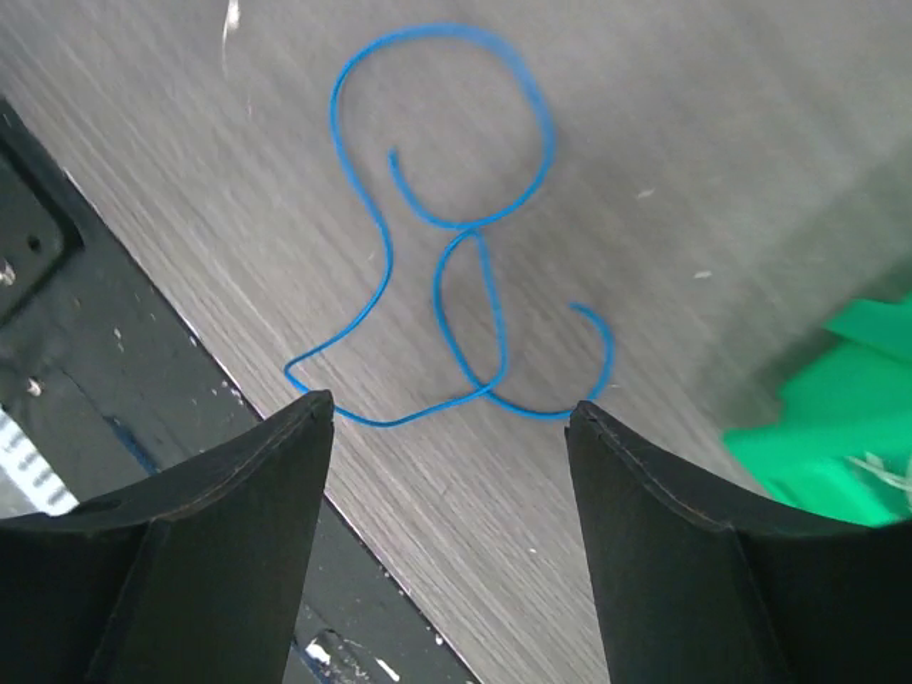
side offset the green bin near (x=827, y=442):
0.10 m right
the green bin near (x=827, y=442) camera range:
0.14 m
